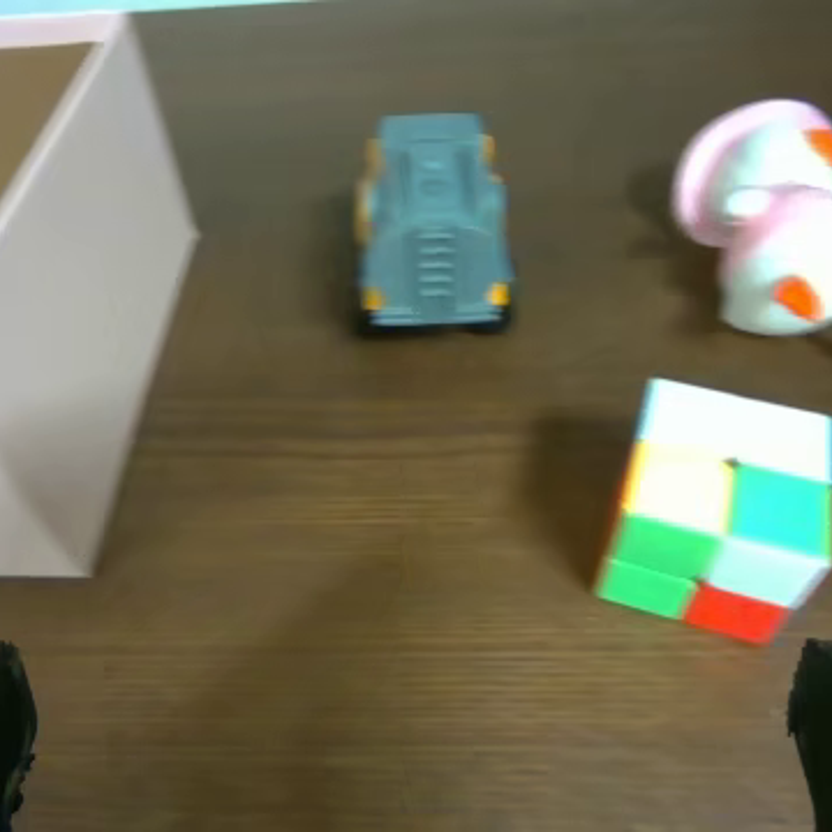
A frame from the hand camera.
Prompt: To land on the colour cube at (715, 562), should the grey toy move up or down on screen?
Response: Down

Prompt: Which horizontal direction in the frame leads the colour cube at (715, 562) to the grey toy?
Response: Left

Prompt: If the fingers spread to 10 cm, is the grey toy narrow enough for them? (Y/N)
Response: Y

